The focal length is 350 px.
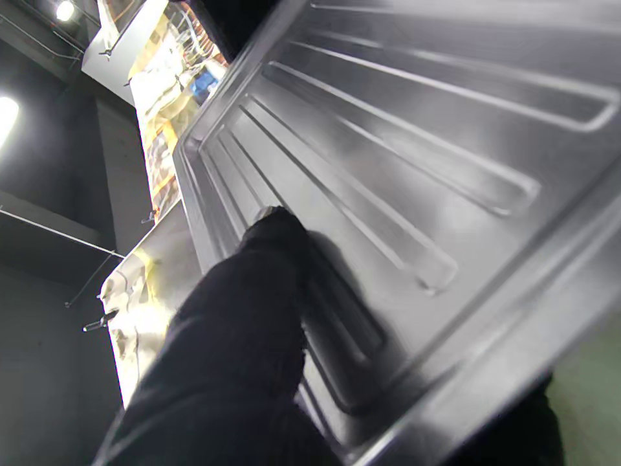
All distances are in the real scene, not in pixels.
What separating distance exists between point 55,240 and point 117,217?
1.978 feet

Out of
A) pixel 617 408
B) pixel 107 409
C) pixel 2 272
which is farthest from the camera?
pixel 2 272

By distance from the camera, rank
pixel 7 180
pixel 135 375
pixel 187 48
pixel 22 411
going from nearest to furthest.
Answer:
pixel 135 375 < pixel 187 48 < pixel 22 411 < pixel 7 180

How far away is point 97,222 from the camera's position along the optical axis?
360.5 cm

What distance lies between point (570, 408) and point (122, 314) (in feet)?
3.645

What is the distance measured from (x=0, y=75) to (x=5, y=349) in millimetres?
2957

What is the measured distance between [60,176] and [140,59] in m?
2.043

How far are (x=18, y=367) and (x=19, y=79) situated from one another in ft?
10.651

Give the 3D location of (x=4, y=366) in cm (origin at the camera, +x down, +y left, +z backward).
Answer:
(96.0, 219.4, -255.2)

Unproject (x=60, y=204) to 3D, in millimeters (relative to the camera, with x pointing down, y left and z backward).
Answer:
(-283, 2541, -3692)

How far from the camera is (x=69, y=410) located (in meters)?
2.706

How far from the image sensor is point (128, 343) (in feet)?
3.321

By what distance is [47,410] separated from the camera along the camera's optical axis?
8.510 feet

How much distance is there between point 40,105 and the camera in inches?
164.23

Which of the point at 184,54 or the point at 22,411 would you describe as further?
the point at 22,411

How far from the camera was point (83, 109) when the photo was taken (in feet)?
15.320

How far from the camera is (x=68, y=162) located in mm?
4174

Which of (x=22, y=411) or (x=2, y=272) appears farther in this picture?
(x=2, y=272)

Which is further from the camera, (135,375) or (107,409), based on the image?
(107,409)

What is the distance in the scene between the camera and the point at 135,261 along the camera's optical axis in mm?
1121

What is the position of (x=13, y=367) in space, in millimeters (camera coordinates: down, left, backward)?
(985, 2169, -2594)

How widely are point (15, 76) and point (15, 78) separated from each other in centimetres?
2.4

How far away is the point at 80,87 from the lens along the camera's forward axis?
463.8cm
